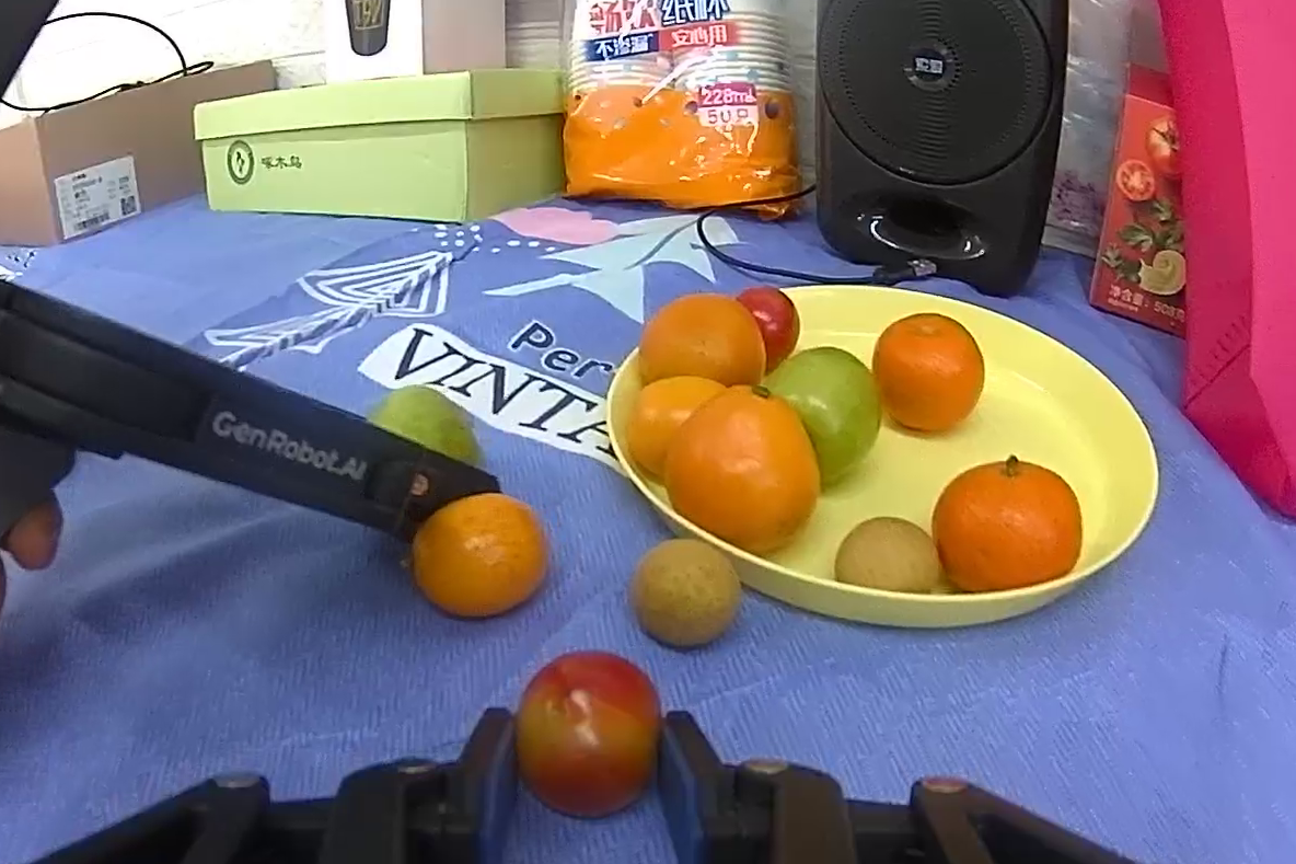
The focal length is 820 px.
- If the camera moved only as far as the brown round fruit at (684, 592) is away, would it still fall short of the red-and-yellow fruit at (589, 747)?
= no
- If you pan a magnifier downward starting at the photo's top edge, which of the red-and-yellow fruit at (589, 747) or the brown round fruit at (684, 592) does it pass over first?
= the brown round fruit
- Towing the brown round fruit at (684, 592) and the red-and-yellow fruit at (589, 747) away from the lens together, is the red-and-yellow fruit at (589, 747) the trailing one?
= yes
- If you had to point to where the yellow plate at (1090, 403) isn't, would you point right or left of centre?
= left
